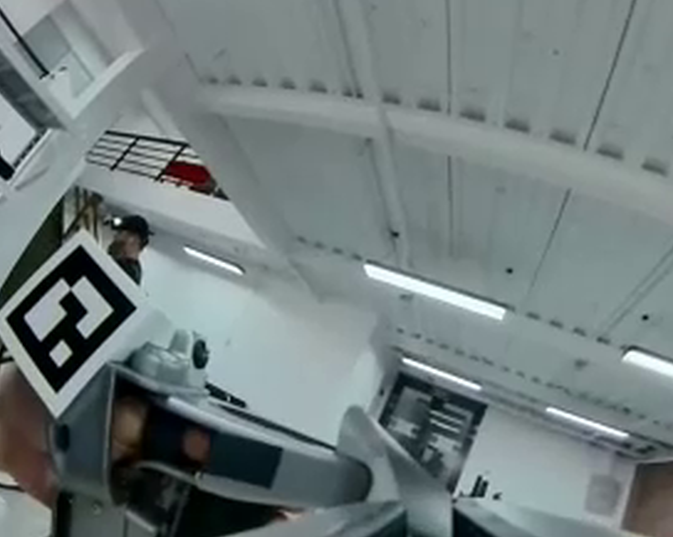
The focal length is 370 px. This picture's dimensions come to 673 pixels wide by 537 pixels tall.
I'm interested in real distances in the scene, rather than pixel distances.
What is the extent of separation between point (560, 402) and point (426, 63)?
4.59 meters

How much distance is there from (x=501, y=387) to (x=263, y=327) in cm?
339.9

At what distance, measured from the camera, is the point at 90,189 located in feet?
20.40

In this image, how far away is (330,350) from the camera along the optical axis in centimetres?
480.8

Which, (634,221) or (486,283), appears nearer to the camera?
(634,221)

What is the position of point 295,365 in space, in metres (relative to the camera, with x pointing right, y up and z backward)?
(-0.556, -1.242, -4.828)

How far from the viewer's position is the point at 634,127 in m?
1.30

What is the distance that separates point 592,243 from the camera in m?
2.01

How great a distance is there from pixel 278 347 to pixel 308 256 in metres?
1.41

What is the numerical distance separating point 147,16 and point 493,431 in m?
6.03

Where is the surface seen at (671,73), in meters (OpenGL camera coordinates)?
(1.236, 0.831, -1.020)

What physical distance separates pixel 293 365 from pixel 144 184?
11.987 ft

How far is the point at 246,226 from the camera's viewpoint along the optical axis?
484.0cm

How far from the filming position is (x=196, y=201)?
5.29 m

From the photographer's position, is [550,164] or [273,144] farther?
[273,144]

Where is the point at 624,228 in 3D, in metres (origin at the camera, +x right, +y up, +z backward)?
(1.644, 0.282, -1.760)

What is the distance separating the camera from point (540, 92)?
1478 mm

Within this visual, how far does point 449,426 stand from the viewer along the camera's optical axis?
5.11 m

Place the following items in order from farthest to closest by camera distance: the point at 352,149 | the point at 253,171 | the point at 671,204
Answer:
the point at 253,171 > the point at 352,149 > the point at 671,204

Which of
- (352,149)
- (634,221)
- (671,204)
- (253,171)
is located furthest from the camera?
(253,171)

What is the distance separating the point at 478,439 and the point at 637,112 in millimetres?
4981

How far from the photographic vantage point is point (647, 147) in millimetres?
1323
